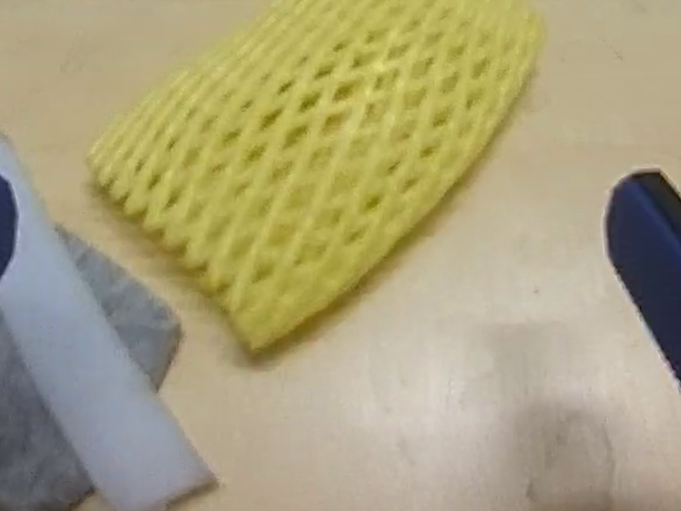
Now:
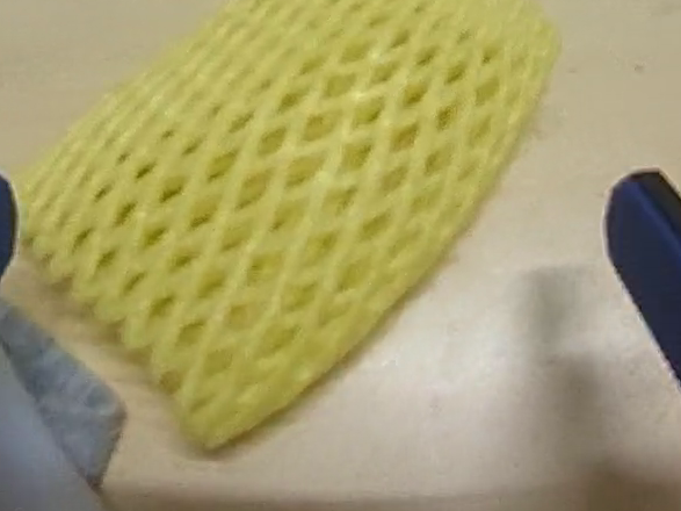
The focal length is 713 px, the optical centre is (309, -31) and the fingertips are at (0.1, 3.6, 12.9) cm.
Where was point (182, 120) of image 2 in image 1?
[239, 85]
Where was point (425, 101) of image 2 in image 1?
[431, 72]
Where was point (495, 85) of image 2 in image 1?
[488, 62]
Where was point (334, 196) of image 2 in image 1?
[358, 142]
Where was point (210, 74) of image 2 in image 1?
[261, 52]
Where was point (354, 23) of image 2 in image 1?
[376, 13]
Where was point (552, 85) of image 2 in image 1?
[541, 67]
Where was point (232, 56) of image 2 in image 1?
[279, 38]
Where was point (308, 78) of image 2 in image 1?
[338, 54]
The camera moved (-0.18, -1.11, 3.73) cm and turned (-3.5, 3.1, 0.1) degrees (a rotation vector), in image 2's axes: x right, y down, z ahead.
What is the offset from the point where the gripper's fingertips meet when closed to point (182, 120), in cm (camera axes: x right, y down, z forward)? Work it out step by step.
Same point in image 1: (239, 85)
Lens distortion: small
Without the rotation = (239, 85) rotated by (3.5, -3.1, -0.1) degrees = (201, 41)
Shift in y = 41 − 120 = -79 px
Pixels from centre = 41 − (-31) = 72 px
Depth = (focal length × move down − pixels from centre × move ahead) / shift = (713 × (-1.11) − 72 × 3.73) / (-79) = (-791.43 − 268.56) / (-79) = -1059.99 / (-79) = 13.4 cm
Right of the camera = (x − centre x) × depth / focal length = (182 − 309) × 13.4 / 713 = -2.4 cm
Down from the camera = (y − centre y) × depth / focal length = (120 − (-31)) × 13.4 / 713 = 2.8 cm
Offset = (right, down, depth) − fingertips = (-2.4, 2.8, 13.4) − (0.1, 3.6, 12.9) = (-2.5, -0.8, 0.5) cm
Would the fingertips close on that exact spot? maybe
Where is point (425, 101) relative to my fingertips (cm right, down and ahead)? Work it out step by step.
Same point in image 1: (431, 72)
Lens distortion: small
Without the rotation = (431, 72) rotated by (3.5, -3.1, -0.1) degrees = (391, 27)
Shift in y = 27 − 101 = -74 px
Pixels from centre = 27 − (-31) = 58 px
Depth = (focal length × move down − pixels from centre × move ahead) / shift = (713 × (-1.11) − 58 × 3.73) / (-74) = (-791.43 − 216.34) / (-74) = -1007.77 / (-74) = 13.6 cm
Right of the camera = (x − centre x) × depth / focal length = (425 − 309) × 13.6 / 713 = 2.2 cm
Down from the camera = (y − centre y) × depth / focal length = (101 − (-31)) × 13.6 / 713 = 2.5 cm
Offset = (right, down, depth) − fingertips = (2.2, 2.5, 13.6) − (0.1, 3.6, 12.9) = (2.1, -1.1, 0.7) cm
Would the fingertips close on that exact spot? maybe
